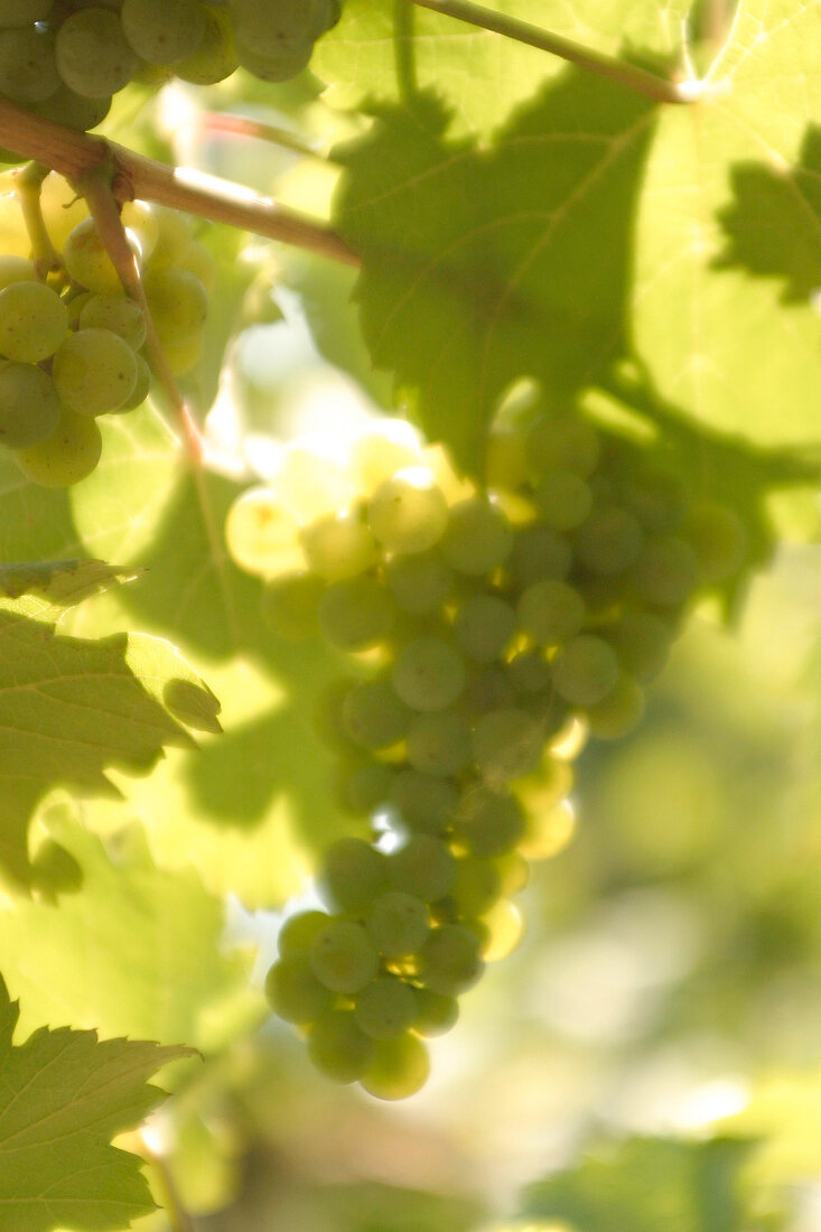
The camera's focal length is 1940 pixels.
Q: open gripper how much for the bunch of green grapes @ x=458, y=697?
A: The breadth of the bunch of green grapes @ x=458, y=697 is about 82mm.
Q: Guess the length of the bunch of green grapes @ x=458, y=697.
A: The length of the bunch of green grapes @ x=458, y=697 is about 133mm.
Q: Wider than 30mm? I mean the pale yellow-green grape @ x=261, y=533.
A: No.
